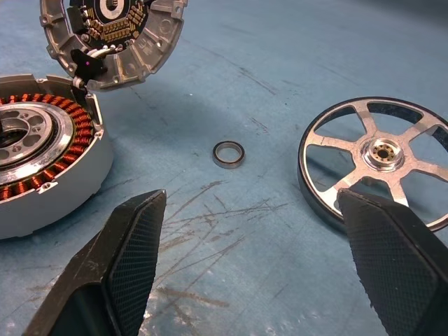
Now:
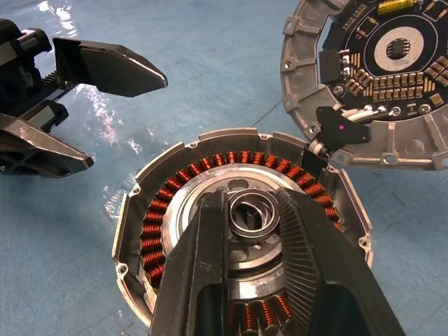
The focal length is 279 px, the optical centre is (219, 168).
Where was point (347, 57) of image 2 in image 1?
[86, 11]
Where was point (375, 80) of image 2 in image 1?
[104, 26]
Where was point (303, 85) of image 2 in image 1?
[60, 35]
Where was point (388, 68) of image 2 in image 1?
[109, 17]
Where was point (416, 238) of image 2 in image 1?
[169, 142]
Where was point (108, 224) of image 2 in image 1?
out of view
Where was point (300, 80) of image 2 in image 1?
[58, 31]
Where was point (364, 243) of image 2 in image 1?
[98, 135]
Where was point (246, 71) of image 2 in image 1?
hidden
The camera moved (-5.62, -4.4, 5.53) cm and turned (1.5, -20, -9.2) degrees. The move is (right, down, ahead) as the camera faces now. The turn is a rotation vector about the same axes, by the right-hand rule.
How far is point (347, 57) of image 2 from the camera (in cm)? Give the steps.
In image 1: (86, 11)
Lens distortion: small
Without the rotation = (86, 11) rotated by (-1.5, 20, 9.2) degrees = (216, 22)
Parallax in x = 216 - 347 = -131 px
Pixels from centre = 216 - 219 = -3 px
Depth = (focal length * move right - pixels from centre * move ahead) / parallax = (279 * (-5.62) - (-3) * 5.53) / (-131) = (-1567.98 - (-16.59)) / (-131) = -1551.39 / (-131) = 11.8 cm
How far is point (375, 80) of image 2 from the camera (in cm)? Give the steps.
In image 1: (104, 26)
Lens distortion: small
Without the rotation = (104, 26) rotated by (-1.5, 20, 9.2) degrees = (229, 36)
Parallax in x = 229 - 375 = -146 px
Pixels from centre = 229 - 219 = 10 px
Depth = (focal length * move right - pixels from centre * move ahead) / parallax = (279 * (-5.62) - 10 * 5.53) / (-146) = (-1567.98 - 55.3) / (-146) = -1623.28 / (-146) = 11.1 cm
